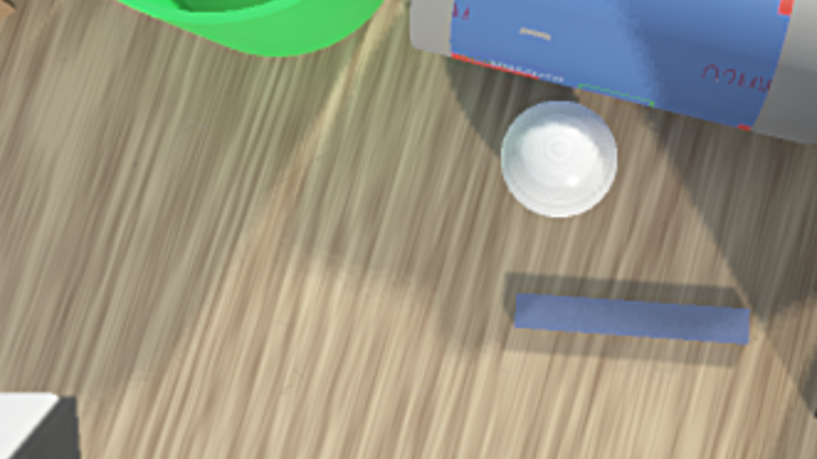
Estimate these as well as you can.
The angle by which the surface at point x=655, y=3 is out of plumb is 78°.
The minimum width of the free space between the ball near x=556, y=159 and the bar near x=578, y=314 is 1.2 in.
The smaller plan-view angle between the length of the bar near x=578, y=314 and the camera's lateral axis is 5°.
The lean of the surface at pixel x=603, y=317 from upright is 90°.
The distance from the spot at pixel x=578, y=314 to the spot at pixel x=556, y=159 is 2.5 in.
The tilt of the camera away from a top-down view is 10°.
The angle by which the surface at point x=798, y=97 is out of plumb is 42°.
